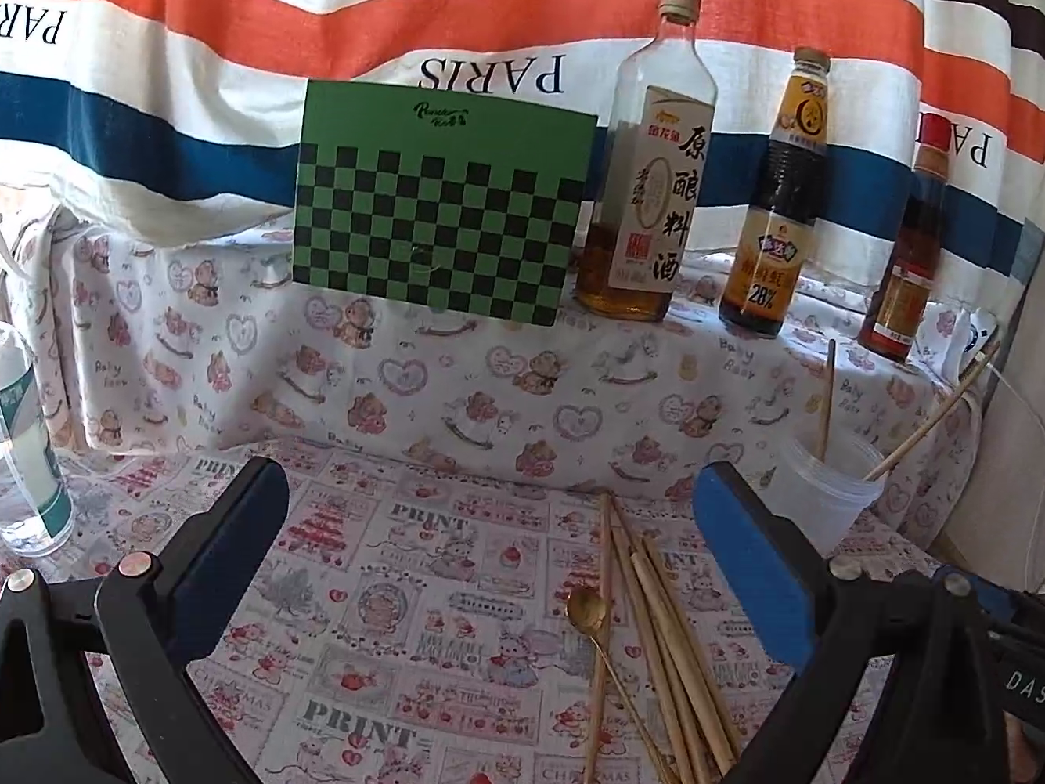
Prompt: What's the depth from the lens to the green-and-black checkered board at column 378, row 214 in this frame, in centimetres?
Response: Looks like 27.9 centimetres.

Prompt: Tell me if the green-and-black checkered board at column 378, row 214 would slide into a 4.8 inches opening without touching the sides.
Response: Yes.

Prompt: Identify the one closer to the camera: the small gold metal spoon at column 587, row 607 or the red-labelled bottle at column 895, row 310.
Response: Should be the small gold metal spoon.

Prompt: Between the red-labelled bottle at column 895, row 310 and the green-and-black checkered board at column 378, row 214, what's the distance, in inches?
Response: 18.6 inches or so.

